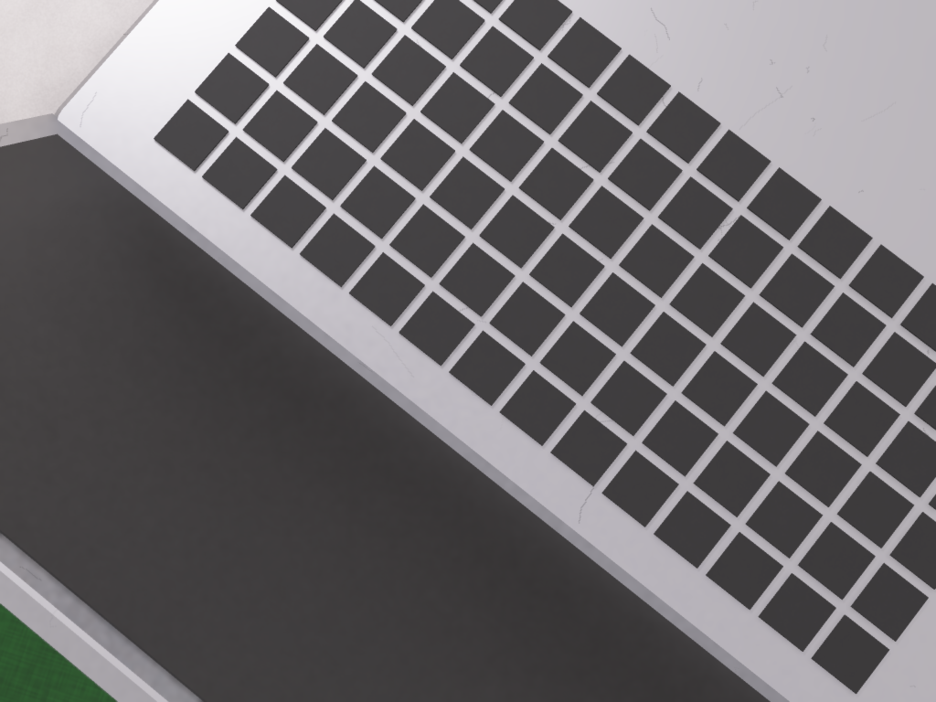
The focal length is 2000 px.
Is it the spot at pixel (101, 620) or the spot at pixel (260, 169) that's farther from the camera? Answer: The spot at pixel (260, 169).
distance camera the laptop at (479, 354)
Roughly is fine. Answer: 0.59 meters.
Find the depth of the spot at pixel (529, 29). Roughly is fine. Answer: 0.61 meters.
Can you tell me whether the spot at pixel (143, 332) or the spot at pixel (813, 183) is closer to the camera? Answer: The spot at pixel (143, 332).
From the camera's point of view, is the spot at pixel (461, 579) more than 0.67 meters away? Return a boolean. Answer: False
